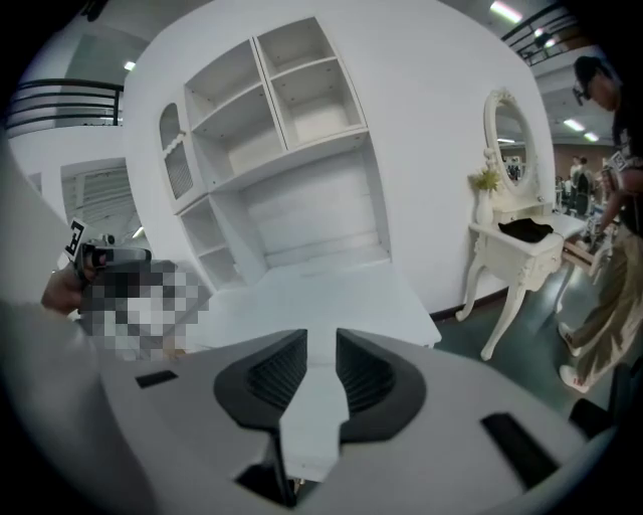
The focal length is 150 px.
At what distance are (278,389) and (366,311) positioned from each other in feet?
1.263

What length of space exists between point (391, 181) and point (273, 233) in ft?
2.293

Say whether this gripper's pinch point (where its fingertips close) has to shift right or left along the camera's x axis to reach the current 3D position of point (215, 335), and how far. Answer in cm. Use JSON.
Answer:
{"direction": "left", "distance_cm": 39.0}

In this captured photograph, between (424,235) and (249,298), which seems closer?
(249,298)

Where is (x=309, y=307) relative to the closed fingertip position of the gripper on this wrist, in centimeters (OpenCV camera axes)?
(-3.0, 12.3, 39.5)

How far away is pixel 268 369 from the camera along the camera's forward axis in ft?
0.214

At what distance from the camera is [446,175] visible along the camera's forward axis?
0.607 m

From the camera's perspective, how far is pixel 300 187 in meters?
0.735

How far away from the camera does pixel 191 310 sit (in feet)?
2.970

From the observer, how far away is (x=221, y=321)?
1.774 feet

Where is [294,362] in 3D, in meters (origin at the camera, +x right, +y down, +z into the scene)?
(-0.018, 0.074, 0.092)

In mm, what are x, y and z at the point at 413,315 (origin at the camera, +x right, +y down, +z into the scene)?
(243, 156, 346)

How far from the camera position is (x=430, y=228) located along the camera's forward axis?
73.6cm

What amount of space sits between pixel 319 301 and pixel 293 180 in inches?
23.57

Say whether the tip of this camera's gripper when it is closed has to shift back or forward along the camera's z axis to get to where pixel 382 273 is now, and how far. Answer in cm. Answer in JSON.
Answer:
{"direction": "forward", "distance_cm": 45.3}

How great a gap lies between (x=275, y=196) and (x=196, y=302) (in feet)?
3.417

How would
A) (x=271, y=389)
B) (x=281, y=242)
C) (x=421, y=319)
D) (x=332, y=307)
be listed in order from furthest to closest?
(x=281, y=242)
(x=332, y=307)
(x=421, y=319)
(x=271, y=389)

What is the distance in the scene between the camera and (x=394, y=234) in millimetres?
544

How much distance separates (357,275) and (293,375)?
0.534 metres

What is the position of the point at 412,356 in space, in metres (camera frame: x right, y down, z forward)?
(0.045, 0.050, 0.060)

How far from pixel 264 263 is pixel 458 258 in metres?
1.234

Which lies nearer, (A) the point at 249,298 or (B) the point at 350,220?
(A) the point at 249,298

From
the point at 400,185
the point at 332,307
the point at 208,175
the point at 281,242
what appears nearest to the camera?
the point at 332,307

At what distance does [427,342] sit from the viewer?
27.0cm

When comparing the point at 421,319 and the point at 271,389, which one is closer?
the point at 271,389

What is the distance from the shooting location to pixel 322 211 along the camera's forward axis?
773mm

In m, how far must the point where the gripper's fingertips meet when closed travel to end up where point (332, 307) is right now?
0.385
